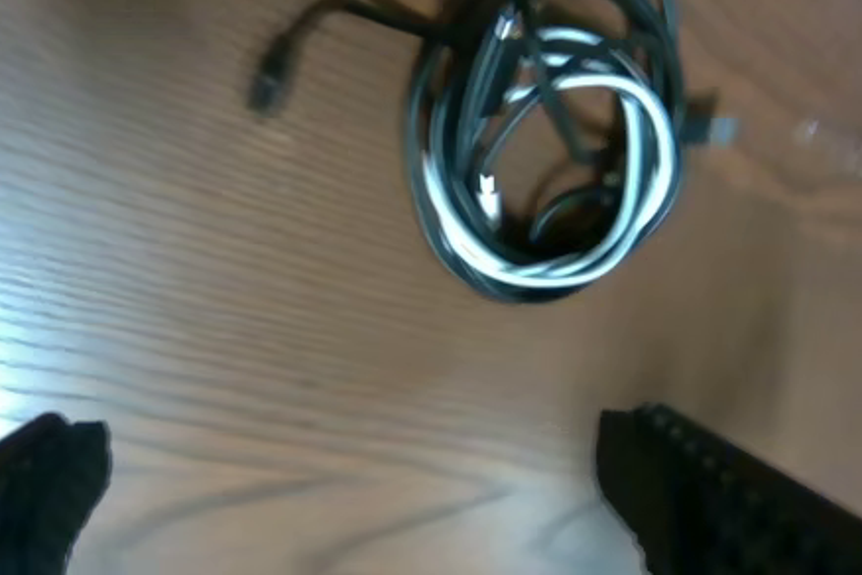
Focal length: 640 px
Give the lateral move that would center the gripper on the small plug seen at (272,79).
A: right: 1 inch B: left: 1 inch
B: left: 1 inch

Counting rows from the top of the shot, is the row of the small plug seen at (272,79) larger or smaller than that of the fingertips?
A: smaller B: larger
A: smaller

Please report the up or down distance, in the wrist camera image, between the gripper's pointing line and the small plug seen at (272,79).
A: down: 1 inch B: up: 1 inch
B: up: 1 inch

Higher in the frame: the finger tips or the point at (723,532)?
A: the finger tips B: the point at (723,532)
A: the finger tips

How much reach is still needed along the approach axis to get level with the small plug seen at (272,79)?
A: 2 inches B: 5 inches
B: 5 inches

